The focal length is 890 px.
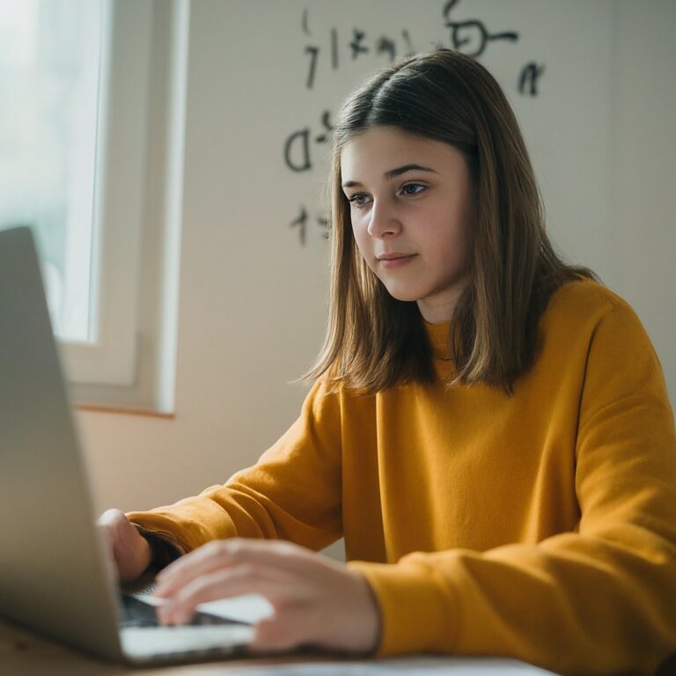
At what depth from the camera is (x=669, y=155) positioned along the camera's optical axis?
79.7 inches

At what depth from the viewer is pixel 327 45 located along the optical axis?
5.82 feet

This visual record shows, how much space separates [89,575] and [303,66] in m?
1.39

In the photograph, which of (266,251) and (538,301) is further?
(266,251)

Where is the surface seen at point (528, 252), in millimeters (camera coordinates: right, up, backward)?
(247, 111, -1153)

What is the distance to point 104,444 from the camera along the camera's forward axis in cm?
154

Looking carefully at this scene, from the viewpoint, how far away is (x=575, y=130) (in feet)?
6.48

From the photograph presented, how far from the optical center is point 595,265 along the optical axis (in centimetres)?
198

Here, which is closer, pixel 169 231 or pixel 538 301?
pixel 538 301

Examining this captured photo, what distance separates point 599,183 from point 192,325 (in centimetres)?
98

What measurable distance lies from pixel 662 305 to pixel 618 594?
1431 millimetres

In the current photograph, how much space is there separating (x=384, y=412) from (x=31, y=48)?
1.02 m

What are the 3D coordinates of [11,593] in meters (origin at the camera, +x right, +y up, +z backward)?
(-0.25, -0.20, -0.69)

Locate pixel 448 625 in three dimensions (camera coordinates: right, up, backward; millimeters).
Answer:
(74, -192, -593)

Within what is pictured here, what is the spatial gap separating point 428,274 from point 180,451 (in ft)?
2.19

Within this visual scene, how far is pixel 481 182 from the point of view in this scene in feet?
3.80

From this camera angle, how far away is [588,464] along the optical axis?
0.90m

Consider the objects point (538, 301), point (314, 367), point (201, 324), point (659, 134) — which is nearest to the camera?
point (538, 301)

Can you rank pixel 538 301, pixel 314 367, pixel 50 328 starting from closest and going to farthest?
pixel 50 328
pixel 538 301
pixel 314 367

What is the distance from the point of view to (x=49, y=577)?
611 millimetres

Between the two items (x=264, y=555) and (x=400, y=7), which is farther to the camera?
(x=400, y=7)

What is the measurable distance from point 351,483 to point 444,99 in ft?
1.76

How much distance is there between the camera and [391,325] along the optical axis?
1.27 metres
